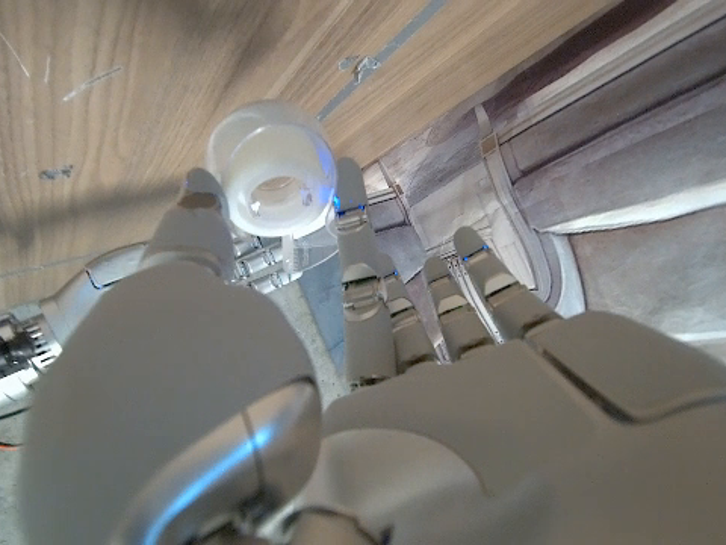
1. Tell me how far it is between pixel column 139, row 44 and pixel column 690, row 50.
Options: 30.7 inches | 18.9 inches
18.9 inches
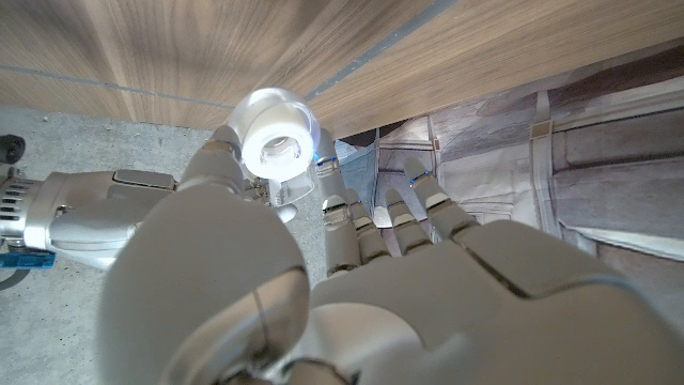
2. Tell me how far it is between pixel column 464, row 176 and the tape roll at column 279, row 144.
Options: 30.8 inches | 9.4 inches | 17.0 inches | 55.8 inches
17.0 inches
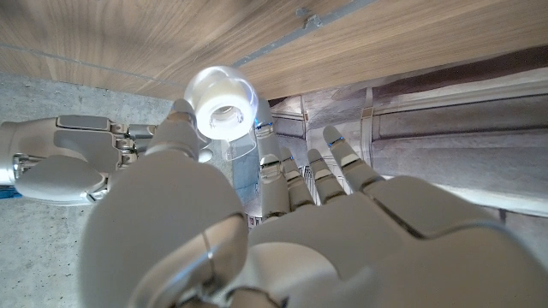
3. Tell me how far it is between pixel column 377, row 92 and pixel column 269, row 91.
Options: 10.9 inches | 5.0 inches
10.9 inches
